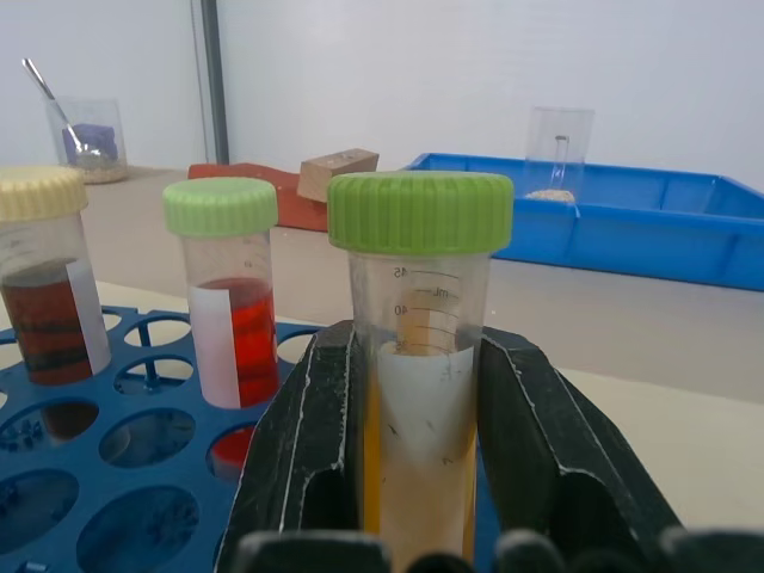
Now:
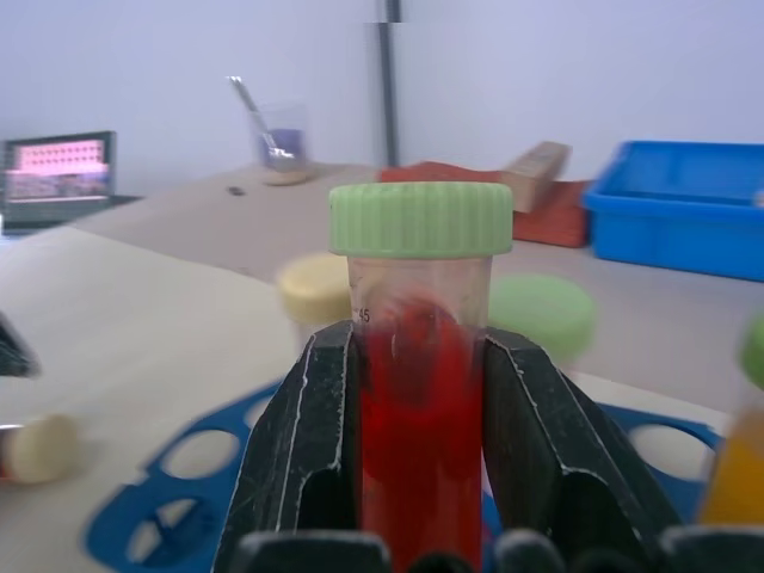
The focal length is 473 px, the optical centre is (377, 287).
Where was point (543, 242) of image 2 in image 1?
hidden
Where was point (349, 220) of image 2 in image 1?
moved
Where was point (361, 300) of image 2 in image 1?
moved
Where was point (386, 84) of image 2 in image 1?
[215, 95]
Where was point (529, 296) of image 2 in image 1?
[230, 188]
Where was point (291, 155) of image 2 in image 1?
[101, 153]
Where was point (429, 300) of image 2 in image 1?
moved
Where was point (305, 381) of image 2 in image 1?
on the gripper
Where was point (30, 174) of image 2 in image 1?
out of view
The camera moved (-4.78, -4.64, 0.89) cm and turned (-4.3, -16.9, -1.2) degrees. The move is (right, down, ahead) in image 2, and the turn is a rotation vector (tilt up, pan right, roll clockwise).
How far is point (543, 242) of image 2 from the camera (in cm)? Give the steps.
Match in image 1: hidden, so can't triangulate
Depth ≈ 43.7 cm
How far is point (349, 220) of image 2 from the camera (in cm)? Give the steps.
Match in image 1: it moved, so can't triangulate
Depth ≈ 7.9 cm
